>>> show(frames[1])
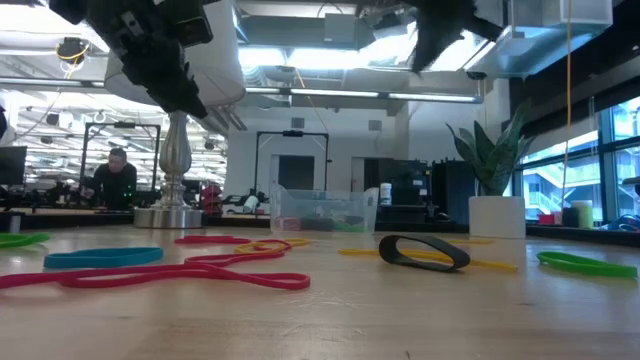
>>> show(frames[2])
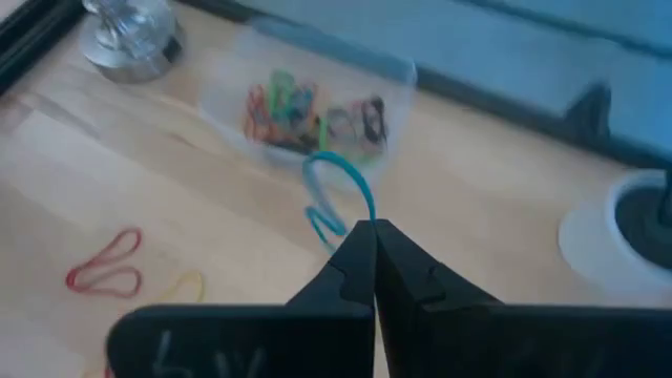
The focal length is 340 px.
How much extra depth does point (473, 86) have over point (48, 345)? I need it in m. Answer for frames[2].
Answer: about 0.09 metres
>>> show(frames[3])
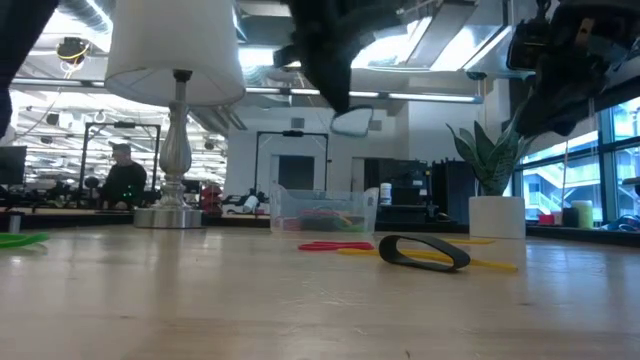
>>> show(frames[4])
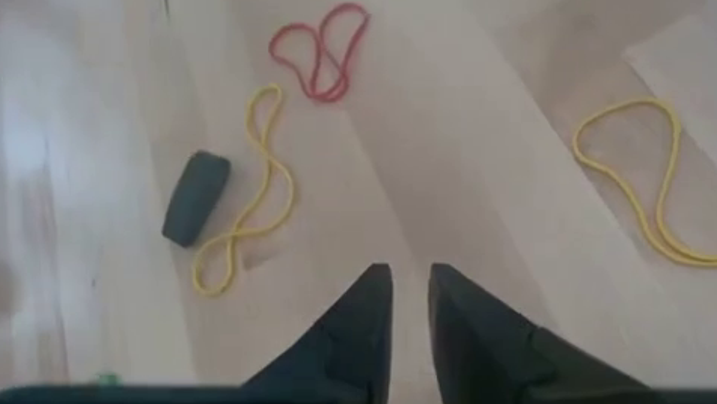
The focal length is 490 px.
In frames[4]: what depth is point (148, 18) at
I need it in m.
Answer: about 0.40 metres
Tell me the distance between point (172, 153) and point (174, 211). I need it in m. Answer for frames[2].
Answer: about 0.07 metres
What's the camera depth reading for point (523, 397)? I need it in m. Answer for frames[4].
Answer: about 0.06 metres
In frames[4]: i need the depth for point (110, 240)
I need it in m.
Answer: about 0.33 metres
